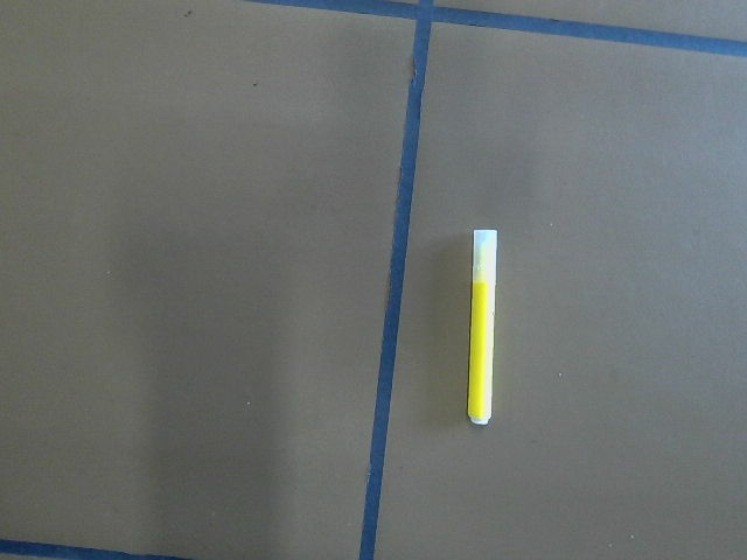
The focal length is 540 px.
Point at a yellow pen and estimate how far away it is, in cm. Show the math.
Position in the image: (486, 238)
Opposite edges: (479, 424), (486, 230)
Apparent size = √((486 − 479)² + (424 − 230)²) = 194 px
Real size ≈ 13.2 cm
Distance from the camera = focal length × real size / apparent size = 540 × 13.2 / 194 = 36.7 cm
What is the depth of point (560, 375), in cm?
37.7
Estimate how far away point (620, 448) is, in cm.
38.0
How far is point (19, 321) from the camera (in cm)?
37.0
